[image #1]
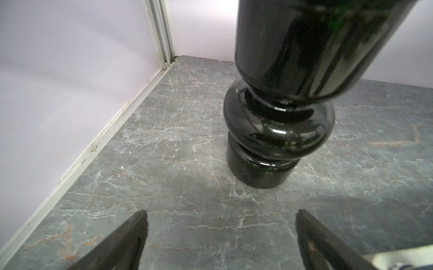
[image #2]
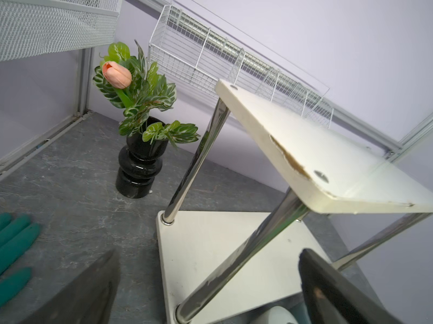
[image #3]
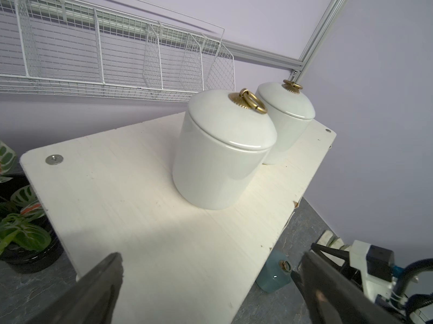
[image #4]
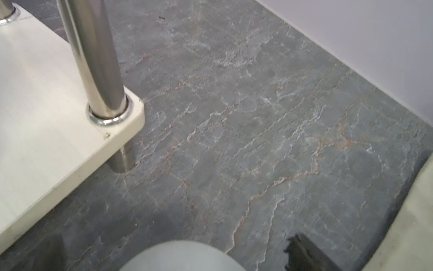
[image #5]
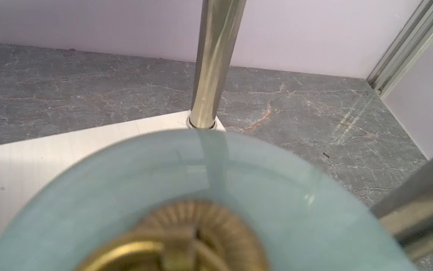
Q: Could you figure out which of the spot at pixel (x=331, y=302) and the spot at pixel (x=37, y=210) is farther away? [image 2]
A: The spot at pixel (x=37, y=210) is further away.
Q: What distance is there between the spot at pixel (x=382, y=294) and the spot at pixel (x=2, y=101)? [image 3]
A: Around 31.2 inches.
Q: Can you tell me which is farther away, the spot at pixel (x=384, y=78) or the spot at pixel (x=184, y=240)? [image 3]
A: The spot at pixel (x=384, y=78) is the farther one.
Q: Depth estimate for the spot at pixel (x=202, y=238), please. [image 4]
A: The depth is 7.9 inches.
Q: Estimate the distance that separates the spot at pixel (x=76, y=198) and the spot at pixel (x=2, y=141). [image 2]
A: Straight line: 7.9 inches.
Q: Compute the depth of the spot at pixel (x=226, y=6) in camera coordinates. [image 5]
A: I'd say 6.9 inches.
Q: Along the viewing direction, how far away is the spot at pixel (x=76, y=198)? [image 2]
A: It's about 15.3 inches away.
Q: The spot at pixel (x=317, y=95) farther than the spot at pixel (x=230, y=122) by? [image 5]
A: Depth difference is 3.8 inches.
